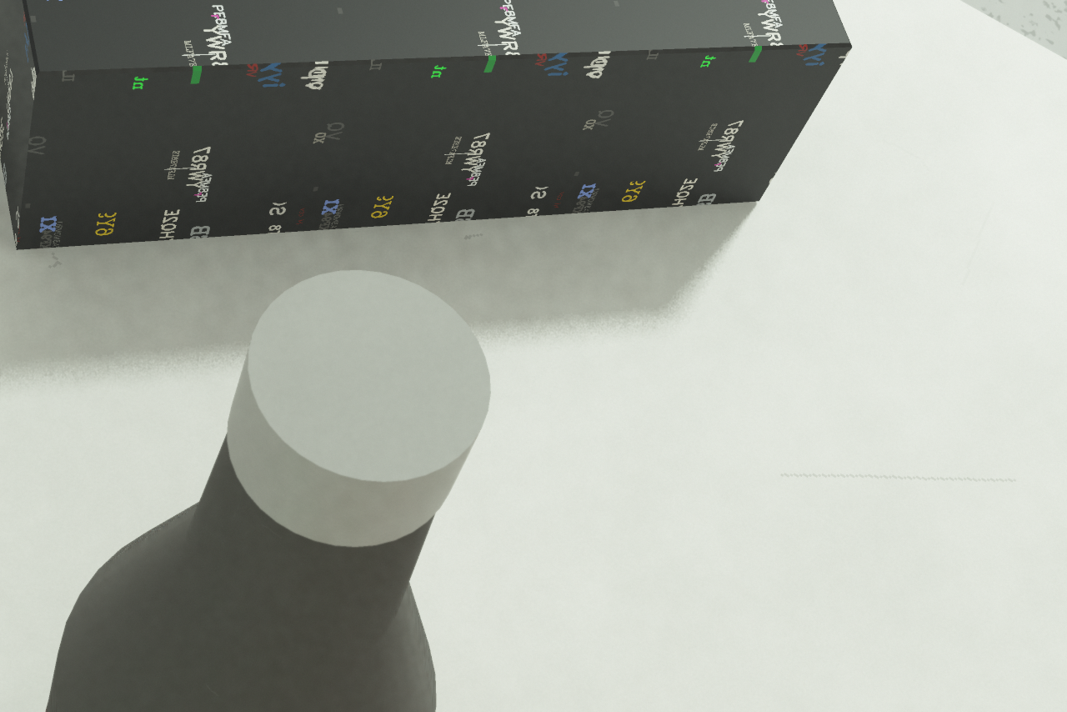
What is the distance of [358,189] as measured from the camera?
0.538m

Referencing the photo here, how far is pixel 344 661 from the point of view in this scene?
11.44 inches

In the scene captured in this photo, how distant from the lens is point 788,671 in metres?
0.517

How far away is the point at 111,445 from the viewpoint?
50.0 centimetres

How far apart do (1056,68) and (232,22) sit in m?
0.292

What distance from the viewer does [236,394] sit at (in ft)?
0.847

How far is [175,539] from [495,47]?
23.4cm

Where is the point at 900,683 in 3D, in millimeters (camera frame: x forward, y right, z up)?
(524, 92, -82)

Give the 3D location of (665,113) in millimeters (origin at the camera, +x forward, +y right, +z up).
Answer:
(545, 34, 63)

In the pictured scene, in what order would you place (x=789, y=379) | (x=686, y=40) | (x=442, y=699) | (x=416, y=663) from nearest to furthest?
(x=416, y=663) → (x=442, y=699) → (x=686, y=40) → (x=789, y=379)

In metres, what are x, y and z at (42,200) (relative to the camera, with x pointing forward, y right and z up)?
(0.506, -0.119, 0.038)

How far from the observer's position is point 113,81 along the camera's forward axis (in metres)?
0.474

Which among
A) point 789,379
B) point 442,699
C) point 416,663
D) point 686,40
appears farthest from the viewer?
point 789,379

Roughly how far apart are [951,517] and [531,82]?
162 millimetres

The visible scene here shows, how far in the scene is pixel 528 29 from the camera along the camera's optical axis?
512 millimetres

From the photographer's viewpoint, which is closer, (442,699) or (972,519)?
(442,699)

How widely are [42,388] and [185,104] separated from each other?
77mm

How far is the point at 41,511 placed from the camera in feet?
1.595

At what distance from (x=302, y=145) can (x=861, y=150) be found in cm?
18.6

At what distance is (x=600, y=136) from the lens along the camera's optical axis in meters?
0.546

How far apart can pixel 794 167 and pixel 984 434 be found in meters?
0.096

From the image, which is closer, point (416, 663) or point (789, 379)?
point (416, 663)
